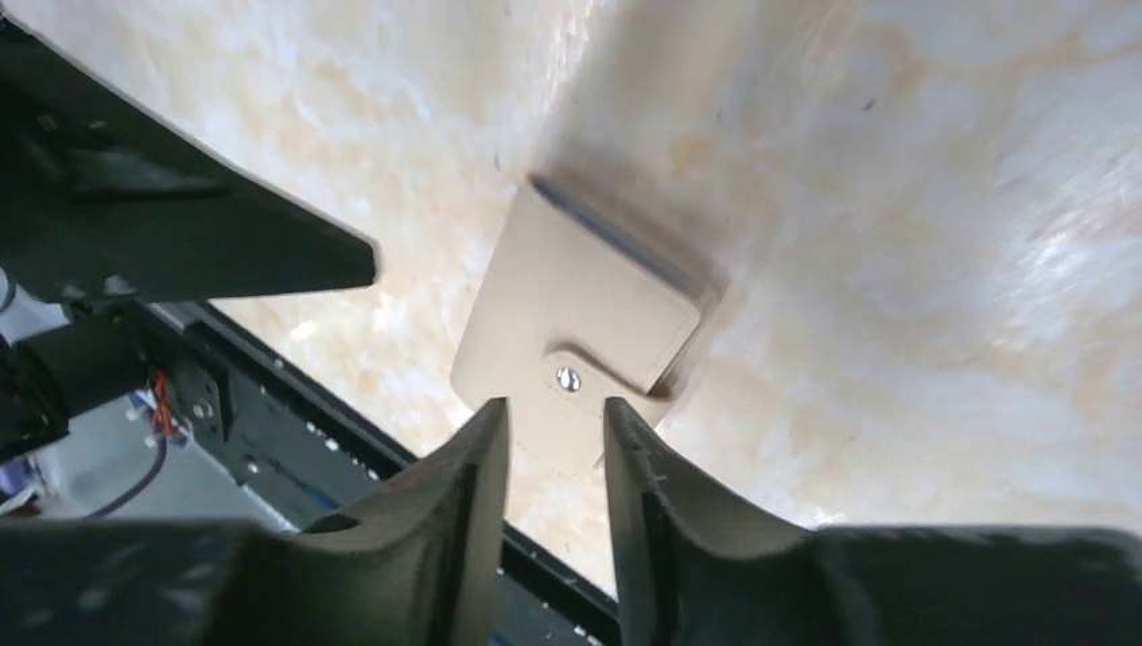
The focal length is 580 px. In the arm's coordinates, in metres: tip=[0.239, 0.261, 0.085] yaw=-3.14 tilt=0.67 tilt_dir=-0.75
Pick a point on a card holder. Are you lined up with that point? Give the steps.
Card holder: pixel (585, 319)
Where the gripper would land if lowered straight down: (641, 331)
Error right in the image ≈ -0.021 m
Error up in the image ≈ 0.000 m
Image right, in the arm's axes = (cos(yaw), sin(yaw)) = (cos(-3.14), sin(-3.14)) = (-1.000, -0.002)
Image up, in the arm's axes = (-sin(yaw), cos(yaw)) = (0.002, -1.000)
Move = error right · image right + error up · image up = -0.021 · (-1.000, -0.002) + 0.000 · (0.002, -1.000) = (0.021, 0.000) m
Goal = tip + move = (0.239, 0.261) + (0.021, 0.000) = (0.260, 0.261) m
Distance to move = √(0.021² + 0.000²) = 0.021 m
Lined up (within 0.02 m)? 0.021 ≥ 0.02, so no
